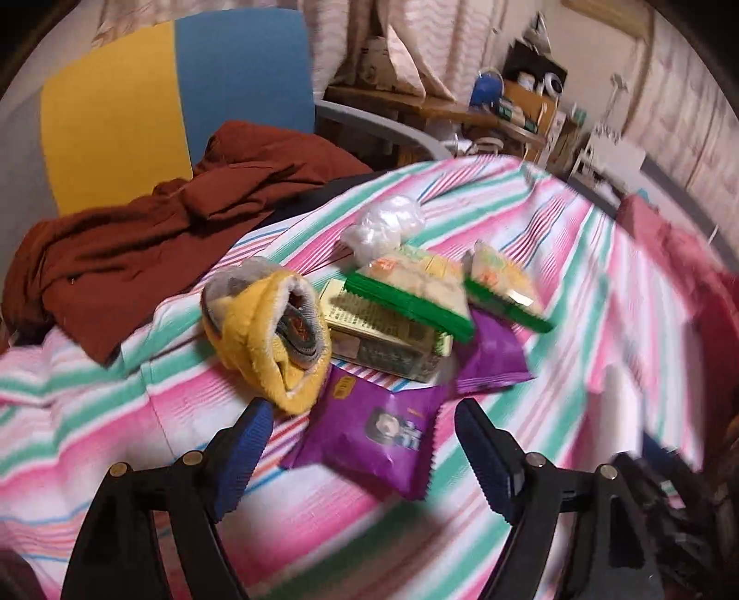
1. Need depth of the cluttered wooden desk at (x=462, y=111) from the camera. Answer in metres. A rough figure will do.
Approximately 0.73 m.
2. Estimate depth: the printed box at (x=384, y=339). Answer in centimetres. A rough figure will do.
Approximately 14 cm.
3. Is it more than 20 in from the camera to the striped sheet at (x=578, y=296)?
No.
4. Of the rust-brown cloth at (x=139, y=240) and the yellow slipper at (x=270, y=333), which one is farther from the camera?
The rust-brown cloth.
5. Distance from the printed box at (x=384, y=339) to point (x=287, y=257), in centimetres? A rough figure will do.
Approximately 11 cm.
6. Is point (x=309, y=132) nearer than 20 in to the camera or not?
No.
